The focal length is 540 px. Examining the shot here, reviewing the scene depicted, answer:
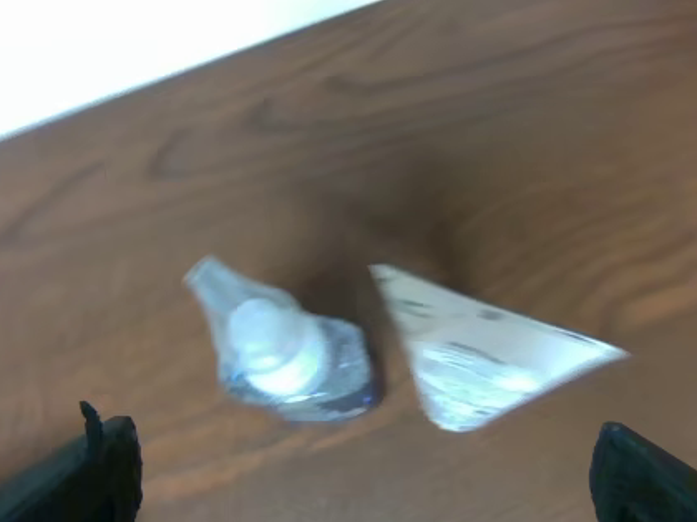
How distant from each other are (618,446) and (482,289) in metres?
0.300

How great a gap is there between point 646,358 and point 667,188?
0.132m

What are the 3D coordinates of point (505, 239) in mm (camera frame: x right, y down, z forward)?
(115, -16, 392)

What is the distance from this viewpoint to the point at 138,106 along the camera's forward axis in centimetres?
47.9

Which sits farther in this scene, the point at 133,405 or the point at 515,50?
the point at 515,50

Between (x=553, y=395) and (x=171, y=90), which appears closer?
(x=553, y=395)

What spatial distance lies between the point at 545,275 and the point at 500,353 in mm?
213

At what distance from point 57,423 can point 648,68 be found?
52.9 cm

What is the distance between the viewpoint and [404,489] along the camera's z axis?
1.112ft

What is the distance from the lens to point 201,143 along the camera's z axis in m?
0.457

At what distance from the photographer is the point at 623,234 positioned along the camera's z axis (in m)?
0.381

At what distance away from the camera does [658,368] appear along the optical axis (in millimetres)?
345

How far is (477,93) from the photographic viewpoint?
441 millimetres

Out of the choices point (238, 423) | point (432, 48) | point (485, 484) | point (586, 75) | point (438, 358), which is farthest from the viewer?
point (432, 48)

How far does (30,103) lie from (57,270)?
0.491ft

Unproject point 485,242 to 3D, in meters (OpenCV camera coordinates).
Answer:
(0.101, -0.013, 0.392)

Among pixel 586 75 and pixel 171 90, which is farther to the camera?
pixel 171 90

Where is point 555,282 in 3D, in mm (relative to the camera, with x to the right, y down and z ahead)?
(146, 15, 375)

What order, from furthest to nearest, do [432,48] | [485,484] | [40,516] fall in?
1. [432,48]
2. [485,484]
3. [40,516]

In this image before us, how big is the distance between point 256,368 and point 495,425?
0.195 meters

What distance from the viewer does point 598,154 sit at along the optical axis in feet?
1.335

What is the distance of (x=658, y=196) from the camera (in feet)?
1.275

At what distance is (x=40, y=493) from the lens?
0.069m
